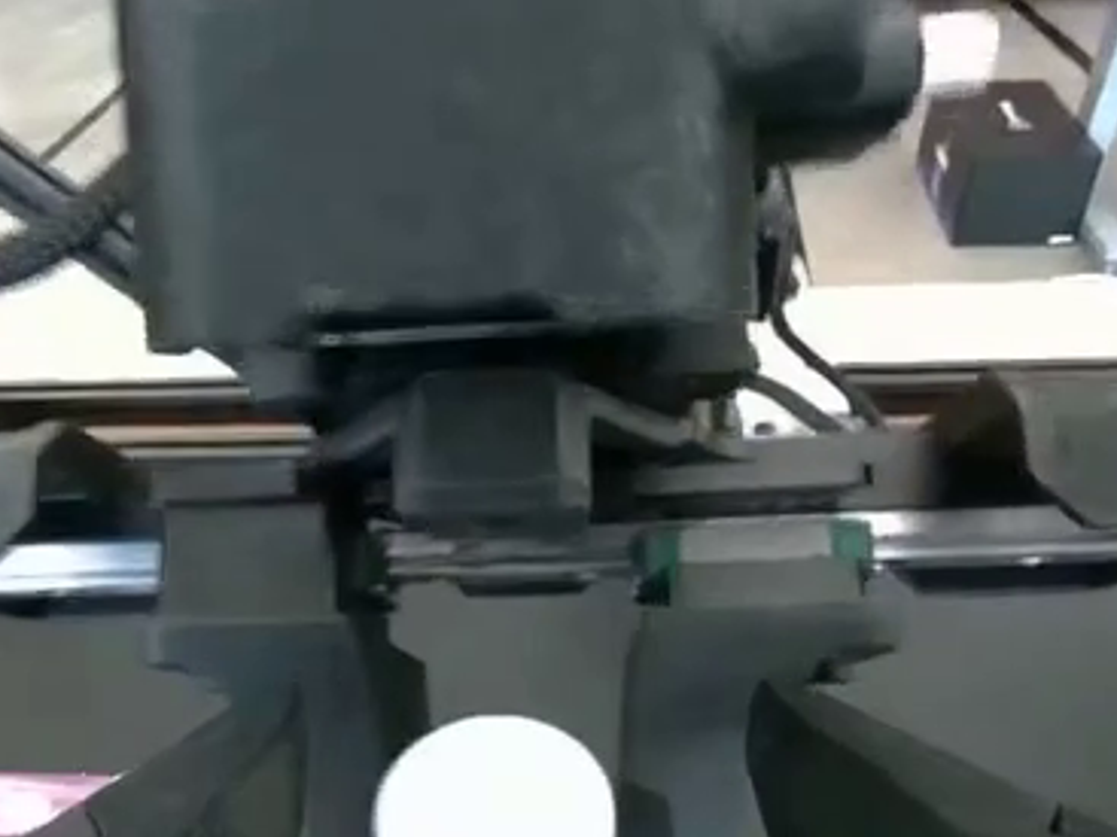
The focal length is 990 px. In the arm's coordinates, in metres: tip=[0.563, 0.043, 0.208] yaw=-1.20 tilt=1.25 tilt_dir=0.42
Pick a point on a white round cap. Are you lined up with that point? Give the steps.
White round cap: at (497, 798)
Going straight down, the gripper lands at: (525, 717)
Offset right in the image ~ -0.004 m
Offset up in the image ~ -0.003 m
Image right, in the arm's axes = (cos(yaw), sin(yaw)) = (cos(-1.20), sin(-1.20)) = (0.362, -0.932)
Image up, in the arm's axes = (-sin(yaw), cos(yaw)) = (0.932, 0.362)
Move = offset right * image right + offset up * image up = -0.004 * (0.362, -0.932) + (-0.003) * (0.932, 0.362) = (-0.004, 0.003) m
Target = tip + move = (0.563, 0.043) + (-0.004, 0.003) = (0.559, 0.046) m
Length of the move = sqrt((-0.004)**2 + 0.003**2) = 0.005 m
Lined up (within 0.02 m)? 0.005 < 0.02, so yes
